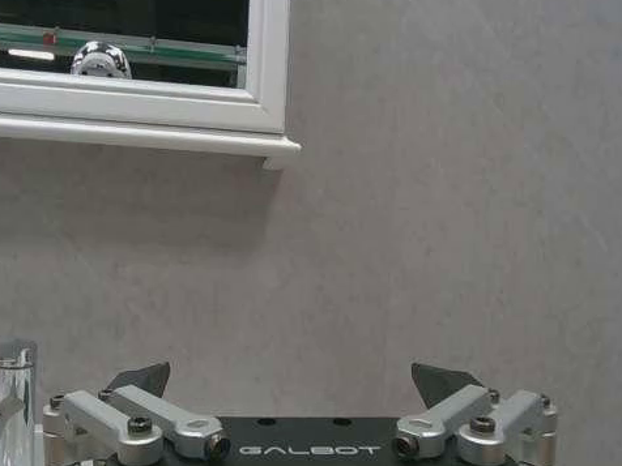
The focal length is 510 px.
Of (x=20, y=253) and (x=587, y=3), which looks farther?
(x=587, y=3)

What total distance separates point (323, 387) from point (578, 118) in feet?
1.80

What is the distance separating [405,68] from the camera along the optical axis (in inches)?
29.37

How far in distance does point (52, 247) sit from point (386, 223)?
1.478 ft

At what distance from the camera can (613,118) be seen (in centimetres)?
81.4

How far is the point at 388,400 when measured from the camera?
0.72 meters

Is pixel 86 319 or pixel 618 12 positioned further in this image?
pixel 618 12

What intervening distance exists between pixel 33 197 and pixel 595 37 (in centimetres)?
84.0

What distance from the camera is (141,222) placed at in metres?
0.66

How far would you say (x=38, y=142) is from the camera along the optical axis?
63.9cm

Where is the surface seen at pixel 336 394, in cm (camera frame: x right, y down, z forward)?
(3.5, 22.6, 70.7)

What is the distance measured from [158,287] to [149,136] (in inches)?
8.21

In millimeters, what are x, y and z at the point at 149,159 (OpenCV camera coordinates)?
(-214, -97, 667)

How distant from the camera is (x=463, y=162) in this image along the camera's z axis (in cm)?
75.9

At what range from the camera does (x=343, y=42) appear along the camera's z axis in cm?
72.8

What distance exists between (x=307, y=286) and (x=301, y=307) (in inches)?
1.19

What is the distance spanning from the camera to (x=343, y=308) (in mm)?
714

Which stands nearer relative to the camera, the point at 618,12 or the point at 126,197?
the point at 126,197

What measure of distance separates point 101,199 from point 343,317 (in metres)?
0.36

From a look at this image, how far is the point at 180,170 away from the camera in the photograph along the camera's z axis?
0.68 metres

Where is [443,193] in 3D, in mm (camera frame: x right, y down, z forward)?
(188, -55, 751)
